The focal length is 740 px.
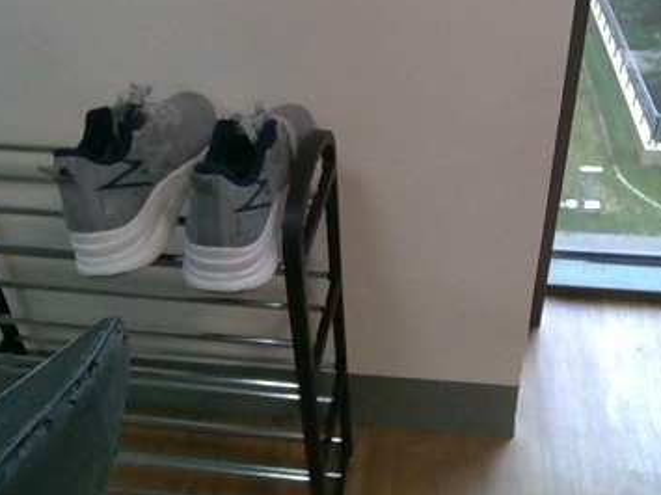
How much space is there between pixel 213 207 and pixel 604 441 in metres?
0.74

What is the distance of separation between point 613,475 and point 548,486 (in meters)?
0.10

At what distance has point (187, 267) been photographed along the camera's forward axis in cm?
63.9

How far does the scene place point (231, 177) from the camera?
1.920ft

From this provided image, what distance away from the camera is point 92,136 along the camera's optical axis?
62.0 cm

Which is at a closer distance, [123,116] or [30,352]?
[123,116]

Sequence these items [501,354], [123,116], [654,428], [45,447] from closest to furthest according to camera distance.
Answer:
[45,447], [123,116], [501,354], [654,428]

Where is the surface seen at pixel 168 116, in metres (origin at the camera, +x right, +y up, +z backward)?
(-0.141, 0.115, -0.649)

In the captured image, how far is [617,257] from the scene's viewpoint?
125.6 cm

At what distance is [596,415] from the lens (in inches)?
42.98

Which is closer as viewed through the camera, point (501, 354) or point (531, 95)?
point (531, 95)

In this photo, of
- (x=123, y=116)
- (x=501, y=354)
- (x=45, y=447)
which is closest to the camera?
(x=45, y=447)

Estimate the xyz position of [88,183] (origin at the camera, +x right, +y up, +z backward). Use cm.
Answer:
(-19.4, 5.2, -60.4)

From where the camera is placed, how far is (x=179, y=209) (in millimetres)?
653

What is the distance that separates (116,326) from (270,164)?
50.7cm

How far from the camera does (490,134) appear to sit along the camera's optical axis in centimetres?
68.8

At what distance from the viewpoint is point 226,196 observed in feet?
1.91

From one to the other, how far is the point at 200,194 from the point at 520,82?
30.2cm

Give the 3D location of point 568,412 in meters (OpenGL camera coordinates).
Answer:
(0.351, -0.242, -1.096)

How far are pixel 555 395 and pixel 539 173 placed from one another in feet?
1.71

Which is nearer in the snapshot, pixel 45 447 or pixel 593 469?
pixel 45 447

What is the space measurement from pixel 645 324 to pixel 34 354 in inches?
36.63

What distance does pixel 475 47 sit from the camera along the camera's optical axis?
642 mm
